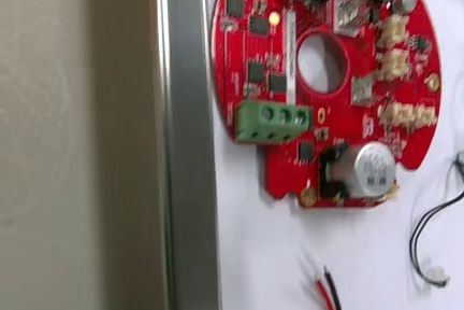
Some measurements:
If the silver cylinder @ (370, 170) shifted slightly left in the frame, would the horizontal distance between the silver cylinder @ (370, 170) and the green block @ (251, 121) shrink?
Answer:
yes
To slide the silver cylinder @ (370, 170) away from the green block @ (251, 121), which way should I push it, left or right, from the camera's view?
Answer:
right
